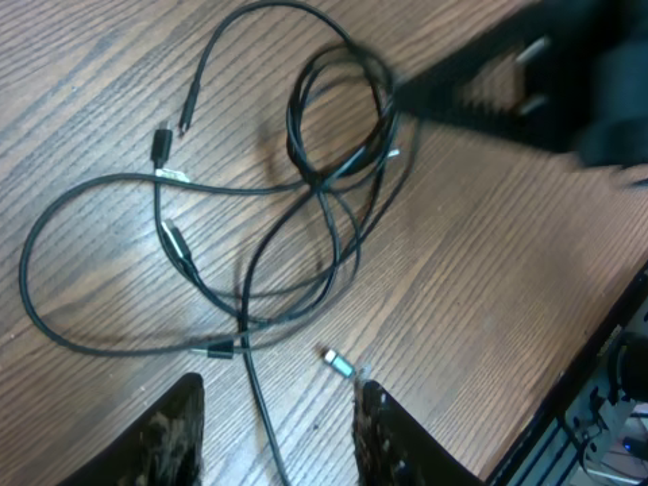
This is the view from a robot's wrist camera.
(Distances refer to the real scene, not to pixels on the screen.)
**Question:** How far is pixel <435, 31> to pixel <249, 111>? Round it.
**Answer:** 20 centimeters

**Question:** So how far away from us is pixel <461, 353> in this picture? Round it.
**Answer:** 41 centimeters

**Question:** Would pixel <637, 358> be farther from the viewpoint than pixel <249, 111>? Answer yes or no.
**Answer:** yes

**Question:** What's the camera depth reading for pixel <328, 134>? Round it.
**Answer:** 36 centimeters

